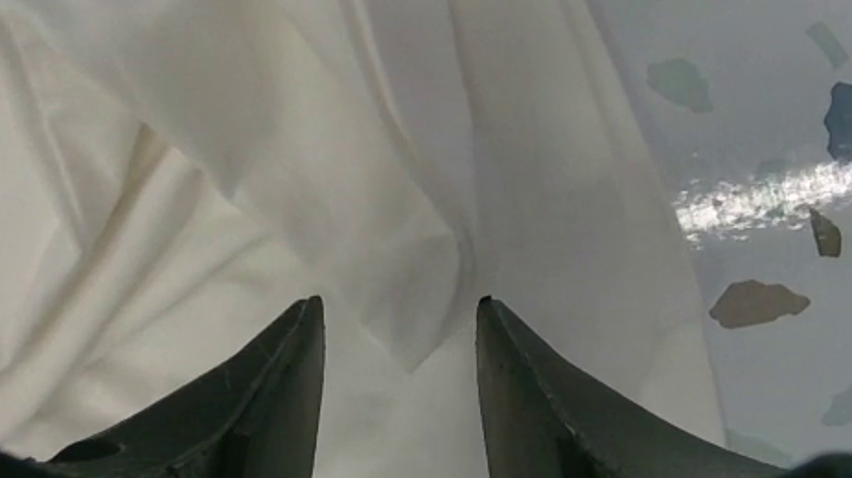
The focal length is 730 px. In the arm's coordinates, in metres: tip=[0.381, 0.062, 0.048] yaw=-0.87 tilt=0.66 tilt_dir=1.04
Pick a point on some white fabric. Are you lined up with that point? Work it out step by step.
White fabric: at (109, 212)
Spot straight below the gripper: (442, 258)
Offset right in the picture ≈ -0.099 m
Offset up in the picture ≈ 0.007 m
Picture right, in the arm's axes = (cos(yaw), sin(yaw)) = (cos(-0.87), sin(-0.87)) = (0.645, -0.764)
Picture up, in the arm's axes = (-sin(yaw), cos(yaw)) = (0.764, 0.645)
Move = offset right × picture right + offset up × picture up = -0.099 × (0.645, -0.764) + 0.007 × (0.764, 0.645) = (-0.059, 0.080) m
Goal = tip + move = (0.381, 0.062) + (-0.059, 0.080) = (0.322, 0.142) m
Distance to move = √((-0.059)² + 0.080²) = 0.099 m
Lined up (within 0.02 m)? 0.099 ≥ 0.02, so no
